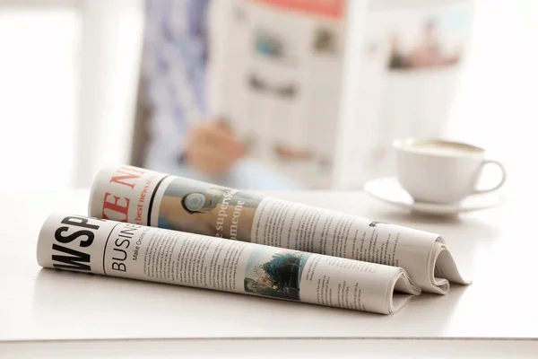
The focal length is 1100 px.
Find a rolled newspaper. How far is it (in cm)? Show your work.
Location: (218, 263)
Endpoints: (40, 239), (417, 293)
Size in pixels = √((417 - 40)² + (293 - 239)²) = 381 px
Real size ≈ 32.5 cm
Depth = focal length × real size / size in pixels = 1100 × 32.5 / 381 = 93.8 cm
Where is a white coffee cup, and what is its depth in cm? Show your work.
Location: (441, 170)
Endpoints: (396, 163), (506, 178)
Size in pixels = √((506 - 396)² + (178 - 163)²) = 111 px
Real size ≈ 11.6 cm
Depth = focal length × real size / size in pixels = 1100 × 11.6 / 111 = 115.0 cm
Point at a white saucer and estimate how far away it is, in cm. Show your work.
Location: (405, 200)
Endpoints: (364, 189), (500, 204)
Size in pixels = √((500 - 364)² + (204 - 189)²) = 137 px
Real size ≈ 15.0 cm
Depth = focal length × real size / size in pixels = 1100 × 15.0 / 137 = 120.4 cm
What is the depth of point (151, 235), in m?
0.96
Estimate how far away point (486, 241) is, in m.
1.11
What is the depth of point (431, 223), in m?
1.16
